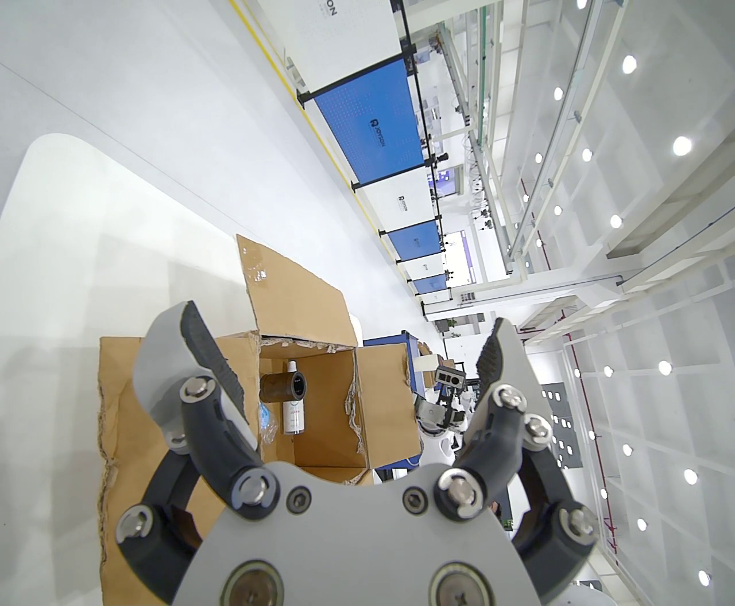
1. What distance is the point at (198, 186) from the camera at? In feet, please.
4.3 feet
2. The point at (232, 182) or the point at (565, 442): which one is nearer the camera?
the point at (232, 182)
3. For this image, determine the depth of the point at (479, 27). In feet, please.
16.8 feet
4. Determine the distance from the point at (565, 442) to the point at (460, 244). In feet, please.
21.3 feet
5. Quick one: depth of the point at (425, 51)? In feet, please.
17.3 feet
